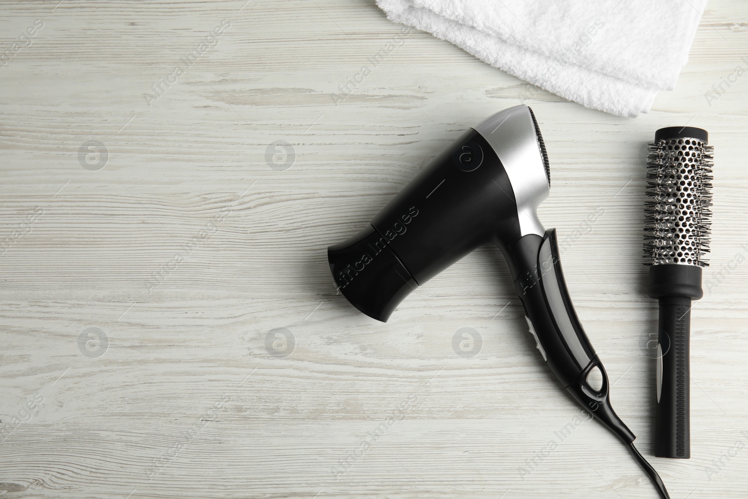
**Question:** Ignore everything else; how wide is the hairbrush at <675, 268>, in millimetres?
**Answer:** About 46 mm.

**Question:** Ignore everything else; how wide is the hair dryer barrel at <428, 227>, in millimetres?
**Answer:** About 65 mm.

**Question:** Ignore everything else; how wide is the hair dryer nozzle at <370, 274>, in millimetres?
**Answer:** About 63 mm.

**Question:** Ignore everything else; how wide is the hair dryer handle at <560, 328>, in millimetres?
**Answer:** About 37 mm.

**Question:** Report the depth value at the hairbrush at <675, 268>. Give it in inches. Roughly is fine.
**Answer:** Maybe 18 in.

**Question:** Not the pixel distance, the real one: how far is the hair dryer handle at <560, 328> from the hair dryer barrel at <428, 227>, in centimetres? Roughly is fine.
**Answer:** That's roughly 13 cm.

